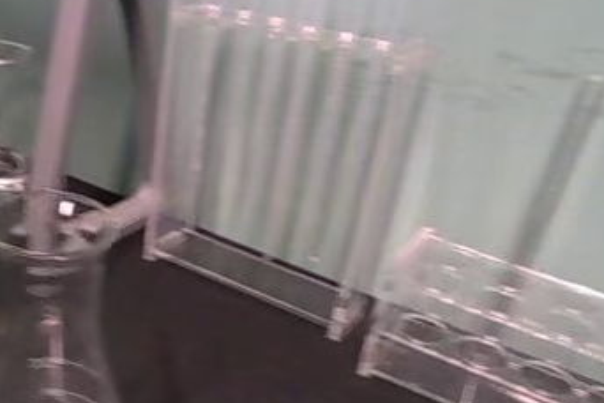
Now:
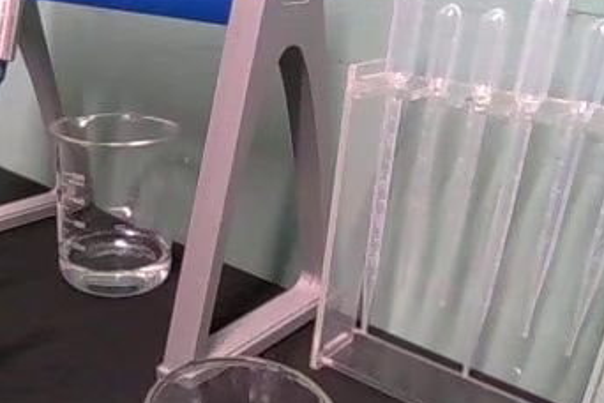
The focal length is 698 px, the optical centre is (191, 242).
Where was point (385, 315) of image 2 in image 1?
[211, 217]
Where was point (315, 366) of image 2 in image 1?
[150, 258]
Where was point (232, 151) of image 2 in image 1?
[72, 66]
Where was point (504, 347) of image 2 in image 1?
[300, 238]
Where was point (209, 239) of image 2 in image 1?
[54, 143]
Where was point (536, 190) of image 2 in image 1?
[324, 108]
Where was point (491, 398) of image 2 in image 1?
[290, 279]
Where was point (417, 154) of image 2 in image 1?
[234, 78]
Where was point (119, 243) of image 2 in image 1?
out of view
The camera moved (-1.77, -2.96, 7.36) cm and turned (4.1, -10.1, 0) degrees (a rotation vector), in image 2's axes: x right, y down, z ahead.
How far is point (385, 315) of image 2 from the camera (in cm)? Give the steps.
Same point in image 1: (211, 217)
Lens distortion: small
With the camera's turn undone = (211, 217) rotated by (-4.1, 10.1, 0) degrees = (336, 267)
Disparity in x = 336 - 385 = -49 px
Pixels from centre = 336 - 191 = 145 px
Depth = (focal length * move right - pixels from centre * move ahead) / disparity = (698 * (-1.77) - 145 * 7.36) / (-49) = (-1235.46 - 1067.2) / (-49) = -2302.66 / (-49) = 47.0 cm
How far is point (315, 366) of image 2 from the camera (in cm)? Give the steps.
Same point in image 1: (150, 258)
Lens distortion: small
With the camera's turn undone = (150, 258) rotated by (-4.1, 10.1, 0) degrees = (274, 308)
Disparity in y = 308 - 366 = -58 px
Pixels from centre = 308 - 242 = 66 px
Depth = (focal length * move down - pixels from centre * move ahead) / disparity = (698 * (-2.96) - 66 * 7.36) / (-58) = (-2066.08 - 485.76) / (-58) = -2551.84 / (-58) = 44.0 cm
